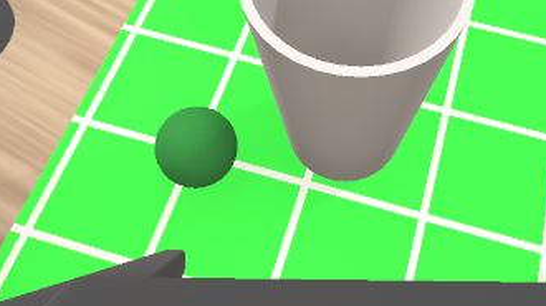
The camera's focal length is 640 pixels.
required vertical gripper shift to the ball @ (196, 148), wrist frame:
up: 1.4 cm
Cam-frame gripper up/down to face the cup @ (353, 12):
up
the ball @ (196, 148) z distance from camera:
22.7 cm
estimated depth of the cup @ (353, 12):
23.6 cm
